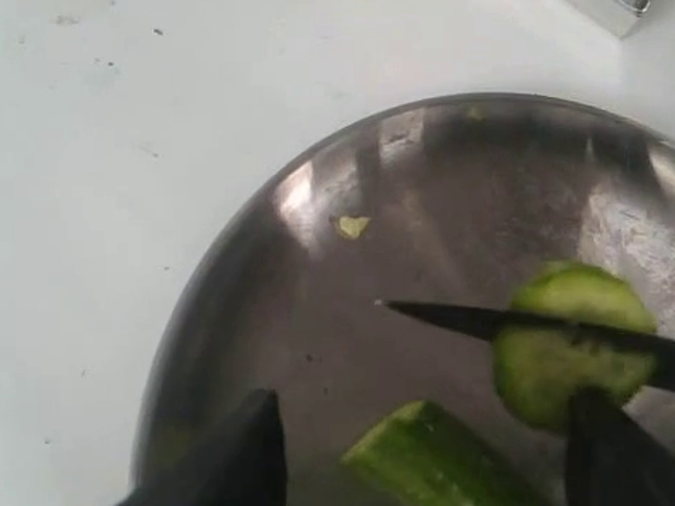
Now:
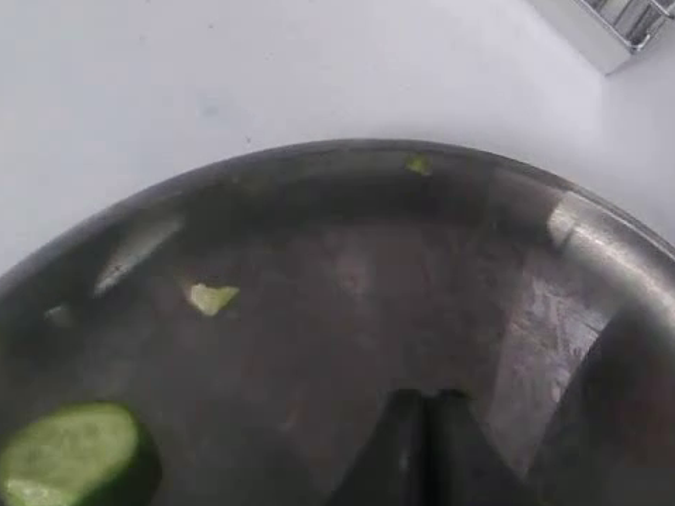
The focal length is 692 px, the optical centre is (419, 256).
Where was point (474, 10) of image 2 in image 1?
[508, 2]
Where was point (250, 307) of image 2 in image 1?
[379, 231]
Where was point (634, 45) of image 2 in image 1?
[640, 10]
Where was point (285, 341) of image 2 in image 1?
[407, 253]
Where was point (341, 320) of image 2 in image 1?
[444, 236]
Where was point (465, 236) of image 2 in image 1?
[527, 169]
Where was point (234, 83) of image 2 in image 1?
[342, 77]
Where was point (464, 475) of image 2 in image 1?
on the gripper
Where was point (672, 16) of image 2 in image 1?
out of view
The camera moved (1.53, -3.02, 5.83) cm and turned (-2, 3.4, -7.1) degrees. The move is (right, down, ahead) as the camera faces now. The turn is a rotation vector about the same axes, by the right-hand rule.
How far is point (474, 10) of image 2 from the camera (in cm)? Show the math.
Match in image 1: (508, 2)
Lens distortion: small
Corrected for the turn = (508, 2) rotated by (2, -3.4, 7.1) degrees = (500, -13)
Shift in x = 500 − 474 = 26 px
Pixels from centre = 500 − 419 = 81 px
Depth = (focal length × move right − pixels from centre × move ahead) / shift = (692 × 1.53 − 81 × 5.83) / 26 = (1058.76 − 472.23) / 26 = 586.53 / 26 = 22.6 cm
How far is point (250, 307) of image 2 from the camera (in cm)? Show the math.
Match in image 1: (379, 231)
Lens distortion: small
Corrected for the turn = (379, 231) rotated by (2, -3.4, 7.1) degrees = (343, 199)
Shift in y = 199 − 307 = -108 px
Pixels from centre = 199 − 256 = -57 px
Depth = (focal length × move down − pixels from centre × move ahead) / shift = (692 × (-3.02) − (-57) × 5.83) / (-108) = (-2089.84 − (-332.31)) / (-108) = -1757.53 / (-108) = 16.3 cm
